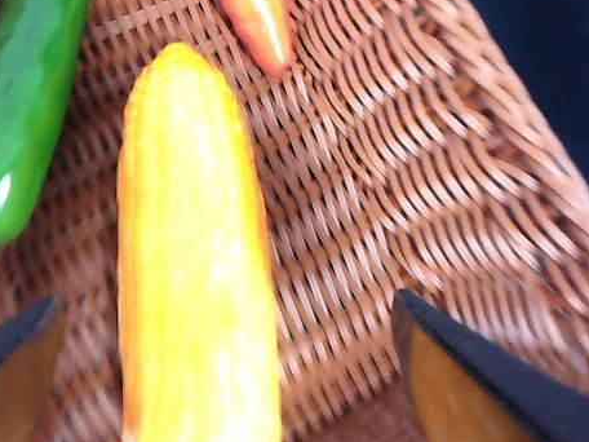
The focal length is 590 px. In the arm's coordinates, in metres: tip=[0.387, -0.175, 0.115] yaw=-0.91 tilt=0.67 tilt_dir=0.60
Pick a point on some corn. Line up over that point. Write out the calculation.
Corn: at (195, 284)
Spot straight below the gripper: (226, 319)
Gap right in the picture ≈ -0.008 m
Gap up in the picture ≈ 0.009 m
Picture right, in the arm's axes = (cos(yaw), sin(yaw)) = (cos(-0.91), sin(-0.91)) = (0.614, -0.790)
Picture up, in the arm's axes = (-sin(yaw), cos(yaw)) = (0.790, 0.614)
Move = gap right * picture right + gap up * picture up = -0.008 * (0.614, -0.790) + 0.009 * (0.790, 0.614) = (0.002, 0.012) m
Target = tip + move = (0.387, -0.175) + (0.002, 0.012) = (0.389, -0.163) m
Length of the move = sqrt(0.002^2 + 0.012^2) = 0.012 m
Lined up to begin with (within 0.02 m)? 0.012 < 0.02, so yes
